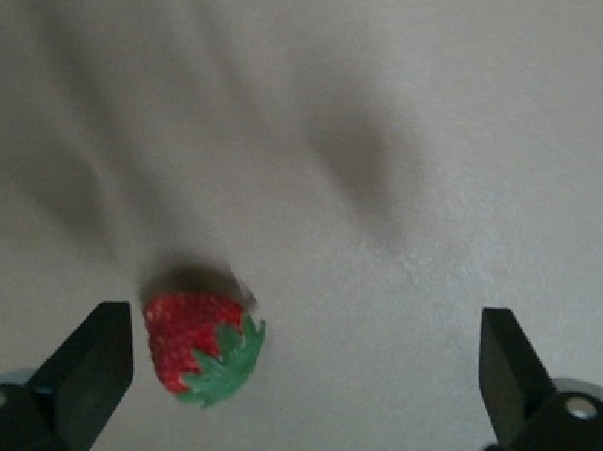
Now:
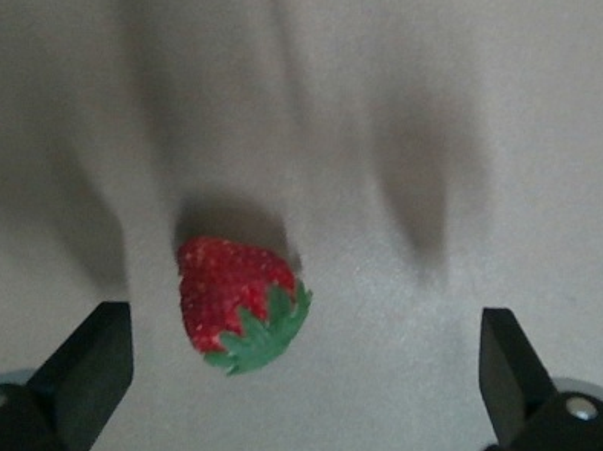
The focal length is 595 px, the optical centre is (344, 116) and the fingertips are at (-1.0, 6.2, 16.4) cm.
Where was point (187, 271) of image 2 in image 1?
[150, 327]
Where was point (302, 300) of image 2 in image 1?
[250, 331]
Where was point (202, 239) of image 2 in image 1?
[160, 297]
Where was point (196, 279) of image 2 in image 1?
[157, 333]
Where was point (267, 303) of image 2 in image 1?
[217, 341]
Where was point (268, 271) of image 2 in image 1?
[215, 313]
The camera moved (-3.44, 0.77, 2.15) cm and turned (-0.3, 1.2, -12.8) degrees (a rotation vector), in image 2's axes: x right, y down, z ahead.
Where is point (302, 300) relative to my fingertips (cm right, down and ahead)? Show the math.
Match in image 1: (250, 331)
Lens distortion: small
Corrected for the turn = (250, 331) rotated by (0.3, -1.2, 12.8) degrees = (192, 301)
Disparity in x = 192 - 302 = -110 px
Pixels from centre = 192 - 344 = -152 px
Depth = (focal length * move right - pixels from centre * move ahead) / disparity = (595 * (-3.44) - (-152) * 2.15) / (-110) = (-2046.8 - (-326.8)) / (-110) = -1720 / (-110) = 15.6 cm
Right of the camera = (x - centre x) * depth / focal length = (302 - 344) * 15.6 / 595 = -1.1 cm
Down from the camera = (y - centre y) * depth / focal length = (300 - 116) * 15.6 / 595 = 4.8 cm
From the fingertips = (right, down, depth) - fingertips = (-1.1, 4.8, 15.6) - (-1.0, 6.2, 16.4) = (-0.1, -1.4, -0.8) cm
If I closed now, would that point be between the fingertips? maybe
